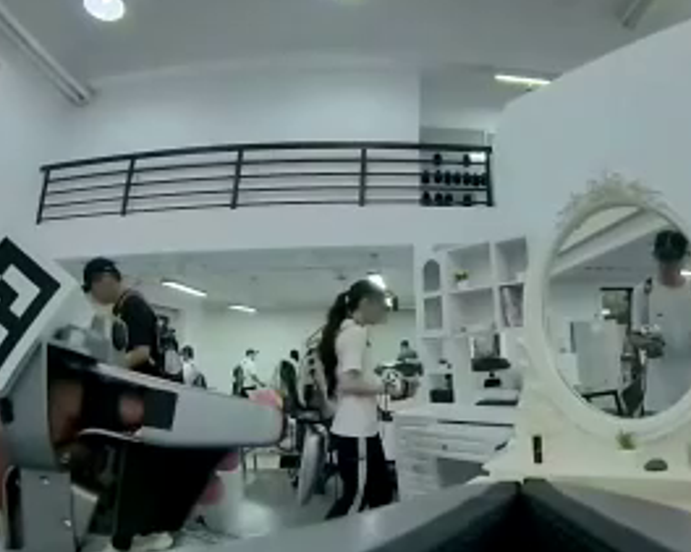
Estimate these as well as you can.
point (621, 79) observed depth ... 134.4 cm.
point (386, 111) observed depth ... 482.0 cm.
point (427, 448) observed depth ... 225.1 cm.
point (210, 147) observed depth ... 478.9 cm.
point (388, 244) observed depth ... 439.3 cm.
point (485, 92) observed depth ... 494.7 cm.
